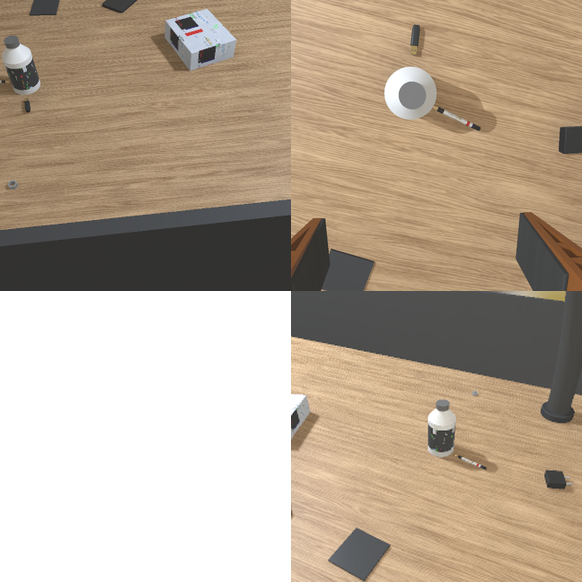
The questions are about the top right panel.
### How far does the camera sit from the tile at pixel (346, 272)? Give it in cm. Answer in JSON.
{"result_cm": 51.0}

### distance camera the bottle at pixel (410, 92)
Give it in cm. Answer in JSON.
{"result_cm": 33.4}

### How much distance separates the camera from the spot at pixel (337, 237)? Give it in cm. Answer in JSON.
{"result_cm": 49.9}

### From the camera, how far is the spot at pixel (361, 34)? Give it in cm. Answer in JSON.
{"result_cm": 43.6}

### i need the depth for the pencil at pixel (457, 118)
Give it in cm. Answer in JSON.
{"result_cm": 47.4}

